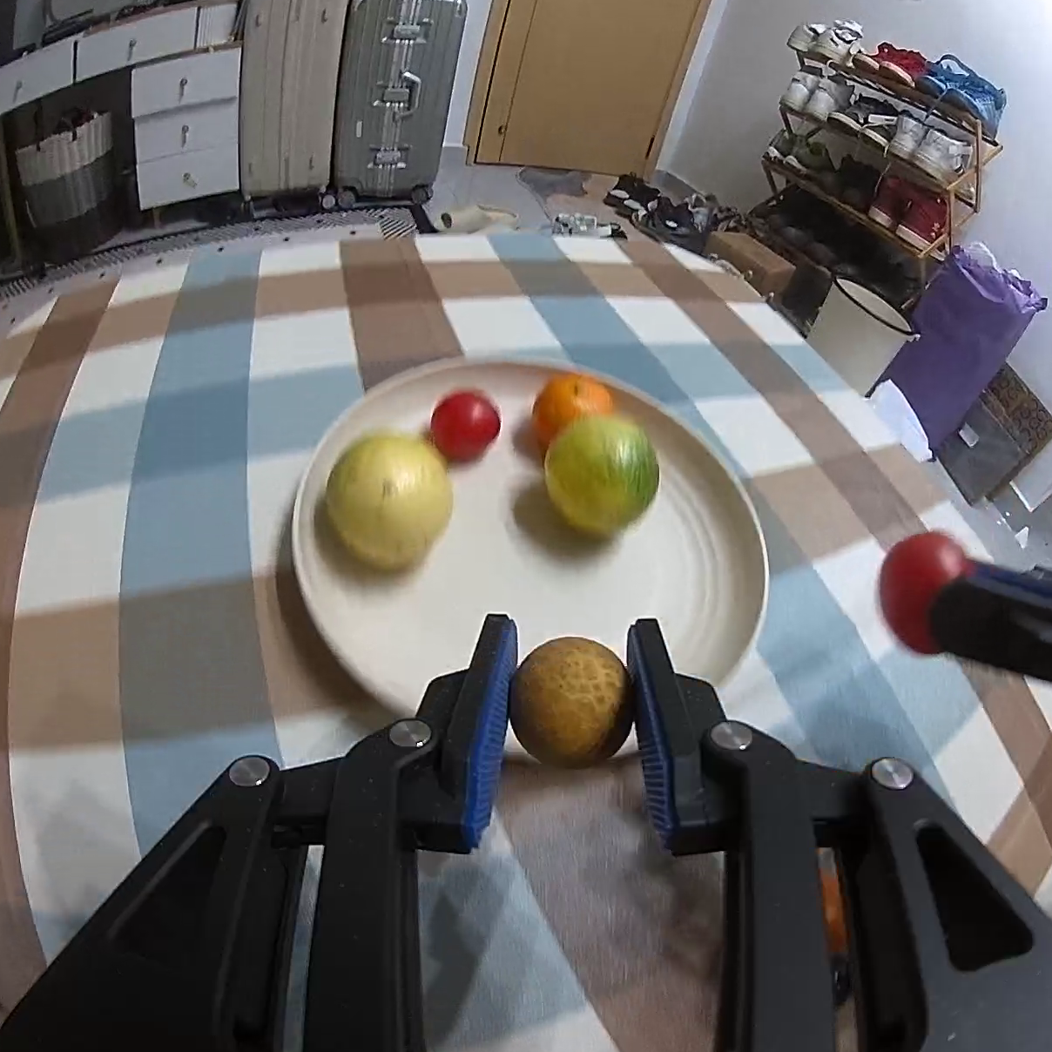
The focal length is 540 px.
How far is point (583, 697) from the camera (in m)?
0.102
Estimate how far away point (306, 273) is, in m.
0.404
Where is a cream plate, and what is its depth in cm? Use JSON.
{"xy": [698, 575], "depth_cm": 28.3}
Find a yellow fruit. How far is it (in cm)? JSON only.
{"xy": [387, 499], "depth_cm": 20.8}
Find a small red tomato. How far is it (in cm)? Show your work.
Position in the image: (465, 422)
Edges: (440, 400), (488, 448)
Span in the image = √((488 − 440)² + (448 − 400)²) = 68 px
Actual span ≈ 3.8 cm
Distance = focal length × actual span / span in the image = 540 × 3.8 / 68 = 30.2 cm
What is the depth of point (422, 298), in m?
0.411
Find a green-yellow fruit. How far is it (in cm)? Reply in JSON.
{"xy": [600, 472], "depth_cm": 25.0}
